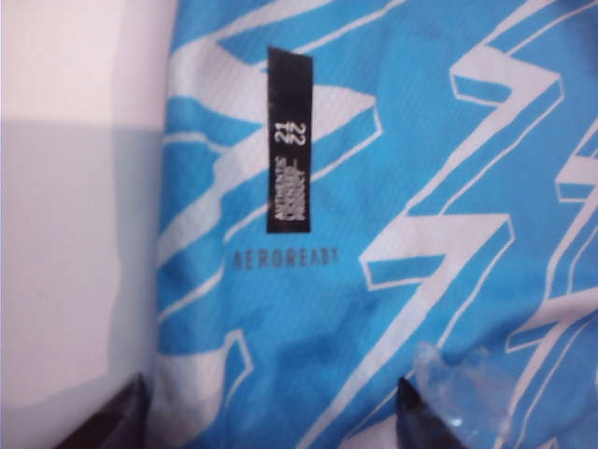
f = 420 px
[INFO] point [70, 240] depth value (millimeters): 94
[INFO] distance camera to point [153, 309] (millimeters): 104
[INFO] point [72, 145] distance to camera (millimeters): 92
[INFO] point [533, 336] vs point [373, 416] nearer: point [373, 416]
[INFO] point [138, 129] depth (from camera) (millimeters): 100
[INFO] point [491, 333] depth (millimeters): 176
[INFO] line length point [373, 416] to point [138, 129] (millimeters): 112
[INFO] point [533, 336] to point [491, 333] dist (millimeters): 36
